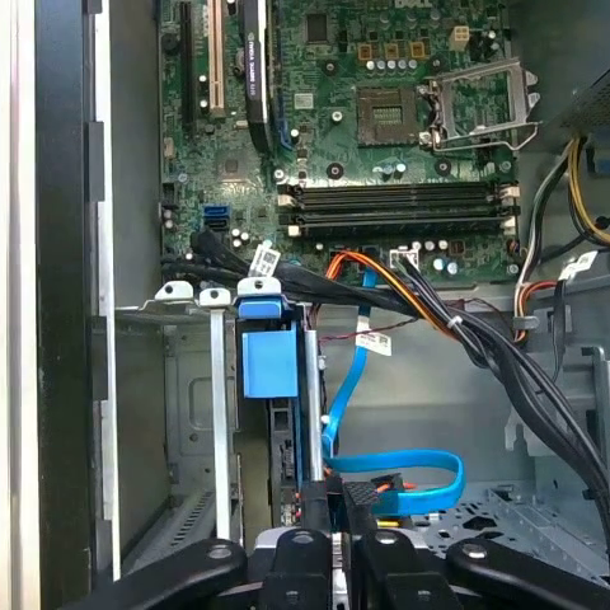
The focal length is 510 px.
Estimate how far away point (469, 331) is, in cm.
28.6
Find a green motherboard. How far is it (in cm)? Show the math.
Pixel: (345, 165)
Opposite edges: (163, 142), (492, 142)
Span in the image = 492 - 163 = 329 px
Physical span ≈ 22.4 cm
Depth = focal length * physical span / span in the image = 510 * 22.4 / 329 = 34.7 cm
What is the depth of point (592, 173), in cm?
35.8
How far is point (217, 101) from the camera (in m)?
0.339
